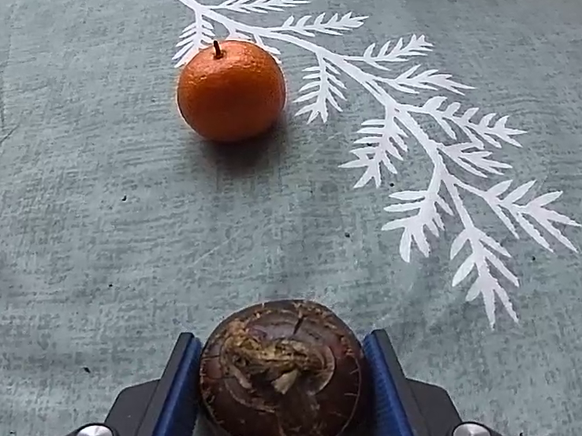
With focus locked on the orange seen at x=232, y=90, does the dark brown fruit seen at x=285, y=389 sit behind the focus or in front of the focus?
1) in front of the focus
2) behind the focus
1)
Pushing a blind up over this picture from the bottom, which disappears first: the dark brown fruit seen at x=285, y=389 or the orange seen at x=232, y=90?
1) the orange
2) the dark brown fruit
2)
